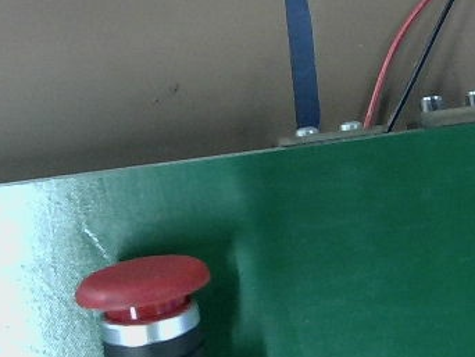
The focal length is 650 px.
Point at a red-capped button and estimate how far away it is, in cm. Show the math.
Position in the image: (147, 289)
Edge pixels: (80, 305), (208, 273)
Size in the image = √((208 − 80)² + (305 − 273)²) = 132 px
Actual size ≈ 3.9 cm
Depth = focal length × actual size ÷ size in the image = 650 × 3.9 ÷ 132 = 19.2 cm
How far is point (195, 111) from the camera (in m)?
0.27
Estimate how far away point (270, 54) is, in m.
0.27
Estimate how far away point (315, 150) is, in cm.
20.3
